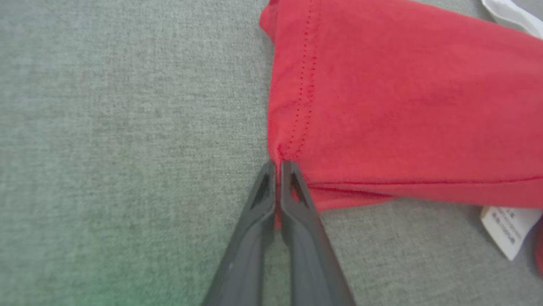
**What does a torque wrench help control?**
It helps control how tightly a bolt or nut is fastened.

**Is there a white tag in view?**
Yes, a white tag is at the right side of the photo.

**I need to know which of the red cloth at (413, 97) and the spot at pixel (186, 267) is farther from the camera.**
the red cloth at (413, 97)

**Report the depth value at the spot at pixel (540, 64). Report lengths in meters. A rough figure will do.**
~0.12 m

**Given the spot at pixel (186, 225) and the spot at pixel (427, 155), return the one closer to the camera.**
the spot at pixel (186, 225)

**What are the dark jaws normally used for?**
Gripping and holding objects.

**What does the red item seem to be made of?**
It seems to be made of soft fabric.

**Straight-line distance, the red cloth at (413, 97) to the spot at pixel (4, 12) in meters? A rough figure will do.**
~0.17 m

